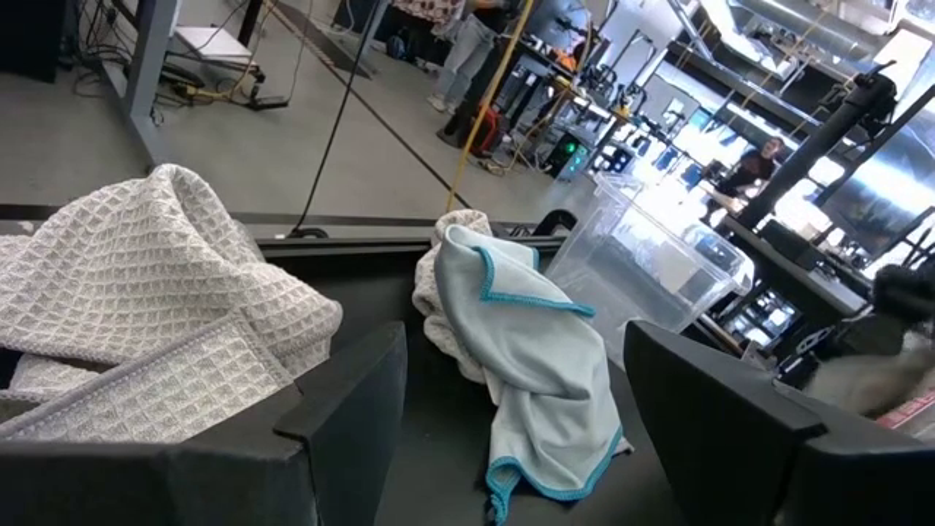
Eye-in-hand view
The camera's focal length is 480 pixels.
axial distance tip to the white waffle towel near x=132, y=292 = 10.7 cm
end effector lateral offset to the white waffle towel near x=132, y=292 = 17.0 cm to the left
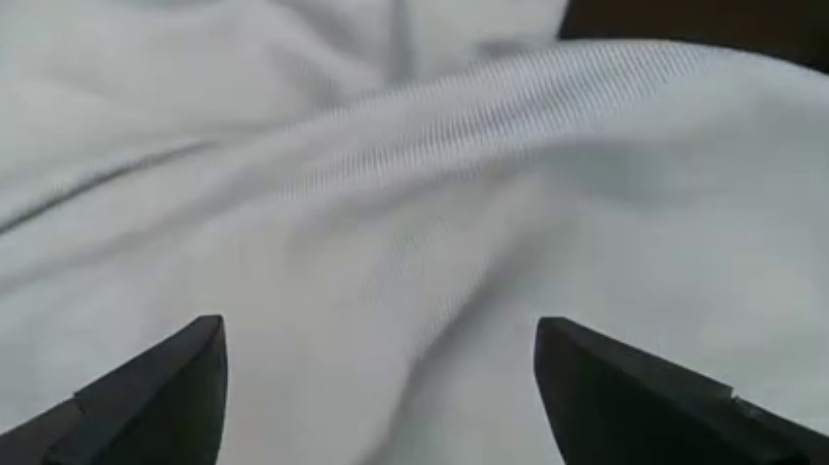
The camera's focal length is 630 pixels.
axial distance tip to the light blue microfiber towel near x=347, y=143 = 5.4 cm
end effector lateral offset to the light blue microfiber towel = 0.7 cm to the left
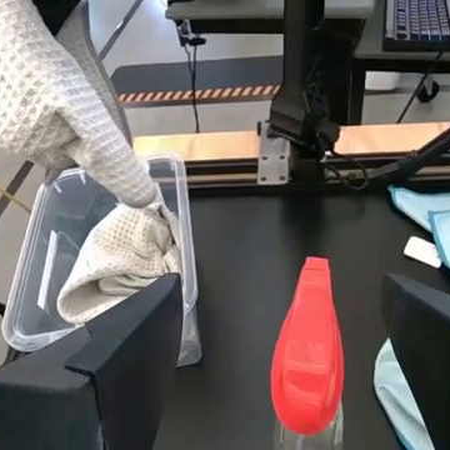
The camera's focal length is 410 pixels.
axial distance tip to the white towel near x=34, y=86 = 17.5 cm
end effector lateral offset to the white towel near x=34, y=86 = 14.7 cm to the left
